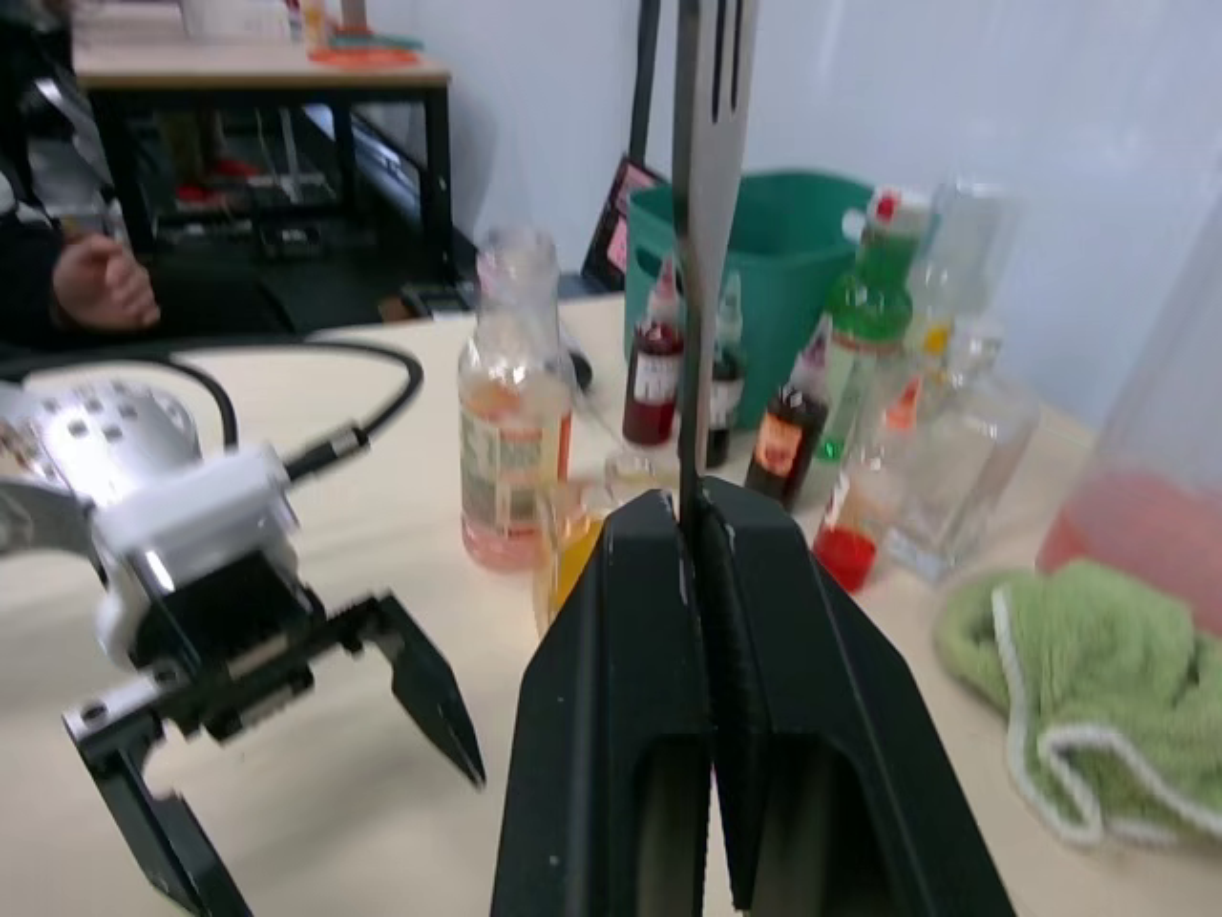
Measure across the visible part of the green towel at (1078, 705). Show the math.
Physical span: about 13.6 cm
Edges: (1078, 562), (1078, 841)
Span in the image = 841 - 562 = 279 px
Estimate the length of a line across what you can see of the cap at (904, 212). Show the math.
Physical span: about 3.7 cm
Edges: (869, 208), (928, 216)
Span in the image = sqrt((928 - 869)^2 + (216 - 208)^2) = 60 px
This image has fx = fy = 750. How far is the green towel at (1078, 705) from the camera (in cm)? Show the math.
Depth = focal length * physical span / span in the image = 750 * 13.6 / 279 = 36.6 cm
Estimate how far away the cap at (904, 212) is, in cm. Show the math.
Depth = focal length * physical span / span in the image = 750 * 3.7 / 60 = 46.2 cm
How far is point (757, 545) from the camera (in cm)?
7.3
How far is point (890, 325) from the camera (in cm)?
50.0
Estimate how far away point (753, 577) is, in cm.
6.9
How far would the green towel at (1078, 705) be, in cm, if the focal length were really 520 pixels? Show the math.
Depth = focal length * physical span / span in the image = 520 * 13.6 / 279 = 25.3 cm
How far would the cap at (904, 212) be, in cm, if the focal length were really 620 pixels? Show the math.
Depth = focal length * physical span / span in the image = 620 * 3.7 / 60 = 38.2 cm
